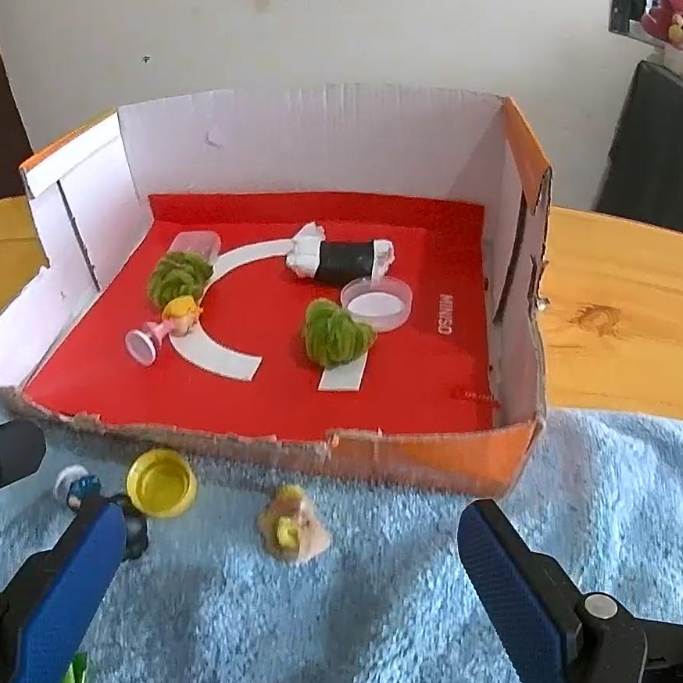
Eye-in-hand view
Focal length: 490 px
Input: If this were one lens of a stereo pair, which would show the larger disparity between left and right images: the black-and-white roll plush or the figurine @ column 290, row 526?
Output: the figurine
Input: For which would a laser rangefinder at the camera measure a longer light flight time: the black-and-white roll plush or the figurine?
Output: the black-and-white roll plush
